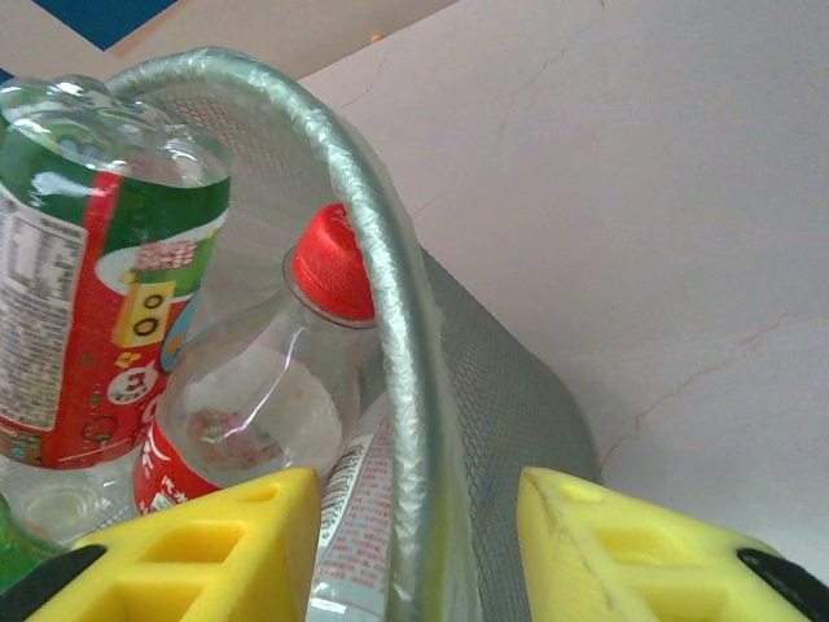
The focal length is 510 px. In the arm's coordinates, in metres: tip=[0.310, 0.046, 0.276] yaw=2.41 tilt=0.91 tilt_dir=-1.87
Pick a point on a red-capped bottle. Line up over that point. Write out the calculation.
Red-capped bottle: at (261, 401)
Spot straight below the gripper: (419, 493)
Offset right in the picture ≈ -0.063 m
Offset up in the picture ≈ 0.025 m
Picture right, in the arm's axes = (cos(yaw), sin(yaw)) = (cos(2.41), sin(2.41)) = (-0.744, 0.668)
Picture up, in the arm's axes = (-sin(yaw), cos(yaw)) = (-0.668, -0.744)
Move = offset right × picture right + offset up × picture up = -0.063 × (-0.744, 0.668) + 0.025 × (-0.668, -0.744) = (0.030, -0.061) m
Target = tip + move = (0.310, 0.046) + (0.030, -0.061) = (0.340, -0.015) m
Distance to move = √(0.030² + (-0.061)²) = 0.068 m
Lined up already (within 0.02 m)? 0.068 ≥ 0.02, so no
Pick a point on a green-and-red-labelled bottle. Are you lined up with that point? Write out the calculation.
Green-and-red-labelled bottle: at (117, 188)
Spot straight below the gripper: (419, 493)
Offset right in the picture ≈ -0.069 m
Offset up in the picture ≈ 0.070 m
Picture right, in the arm's axes = (cos(yaw), sin(yaw)) = (cos(2.41), sin(2.41)) = (-0.744, 0.668)
Picture up, in the arm's axes = (-sin(yaw), cos(yaw)) = (-0.668, -0.744)
Move = offset right × picture right + offset up × picture up = -0.069 × (-0.744, 0.668) + 0.070 × (-0.668, -0.744) = (0.005, -0.098) m
Target = tip + move = (0.310, 0.046) + (0.005, -0.098) = (0.315, -0.052) m
Distance to move = √(0.005² + (-0.098)²) = 0.098 m
Lined up (within 0.02 m)? 0.098 ≥ 0.02, so no
